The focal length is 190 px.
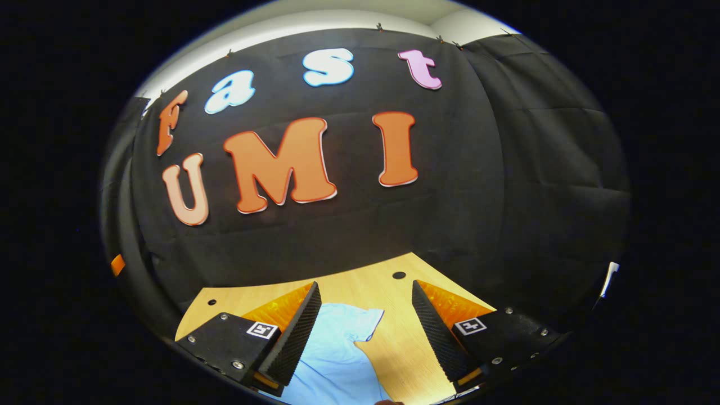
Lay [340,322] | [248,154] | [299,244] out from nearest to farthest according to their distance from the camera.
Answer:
[340,322] < [248,154] < [299,244]

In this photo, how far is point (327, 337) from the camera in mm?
366

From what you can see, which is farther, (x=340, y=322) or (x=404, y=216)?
(x=404, y=216)

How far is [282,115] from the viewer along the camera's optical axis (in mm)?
484

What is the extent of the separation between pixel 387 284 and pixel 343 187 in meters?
0.431

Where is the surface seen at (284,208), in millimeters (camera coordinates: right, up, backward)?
(-268, -8, -592)

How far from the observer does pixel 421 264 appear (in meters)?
0.679

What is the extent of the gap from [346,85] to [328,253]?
736 millimetres

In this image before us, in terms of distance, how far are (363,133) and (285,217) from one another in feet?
1.434

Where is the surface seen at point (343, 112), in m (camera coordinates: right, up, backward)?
(-0.058, 0.363, -0.533)

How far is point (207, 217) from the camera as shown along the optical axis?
1.662 feet

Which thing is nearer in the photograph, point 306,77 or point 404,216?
point 306,77

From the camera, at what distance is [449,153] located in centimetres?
67.7

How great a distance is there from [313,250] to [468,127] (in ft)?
2.908

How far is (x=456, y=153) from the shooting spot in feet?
2.194

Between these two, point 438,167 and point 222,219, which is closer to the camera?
point 222,219

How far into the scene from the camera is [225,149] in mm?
462

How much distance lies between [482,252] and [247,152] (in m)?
1.086

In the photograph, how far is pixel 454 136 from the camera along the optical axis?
0.652 meters

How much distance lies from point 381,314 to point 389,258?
0.368 meters

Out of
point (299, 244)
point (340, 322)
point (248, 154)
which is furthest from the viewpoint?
point (299, 244)

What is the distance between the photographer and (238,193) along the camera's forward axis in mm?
525

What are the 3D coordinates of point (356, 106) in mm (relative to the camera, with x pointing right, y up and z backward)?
(-15, 395, -535)
